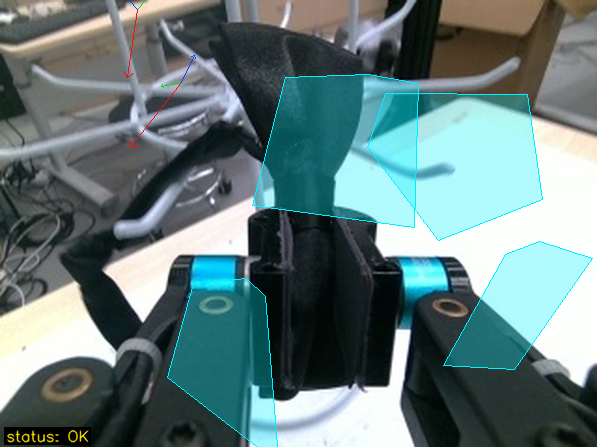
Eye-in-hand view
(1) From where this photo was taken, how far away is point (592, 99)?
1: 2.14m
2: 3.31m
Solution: 1
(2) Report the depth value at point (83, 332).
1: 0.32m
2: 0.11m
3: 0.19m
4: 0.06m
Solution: 1
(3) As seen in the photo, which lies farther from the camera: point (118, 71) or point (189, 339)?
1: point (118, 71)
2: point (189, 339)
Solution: 1
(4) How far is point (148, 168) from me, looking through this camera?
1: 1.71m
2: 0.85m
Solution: 1
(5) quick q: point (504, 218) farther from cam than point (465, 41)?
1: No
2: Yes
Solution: 1
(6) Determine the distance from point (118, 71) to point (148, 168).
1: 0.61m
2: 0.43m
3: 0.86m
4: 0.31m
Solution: 2
